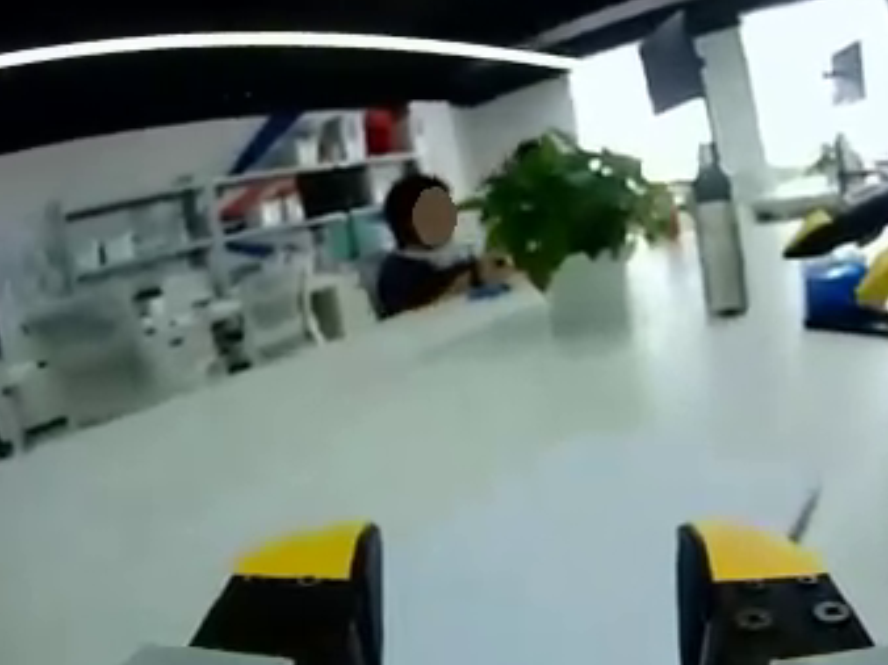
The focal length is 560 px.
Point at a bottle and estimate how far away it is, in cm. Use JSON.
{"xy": [710, 193], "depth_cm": 82.8}
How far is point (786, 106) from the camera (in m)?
4.680
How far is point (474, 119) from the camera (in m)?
6.799
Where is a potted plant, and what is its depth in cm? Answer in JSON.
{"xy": [563, 206], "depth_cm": 88.1}
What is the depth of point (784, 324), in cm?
74.8
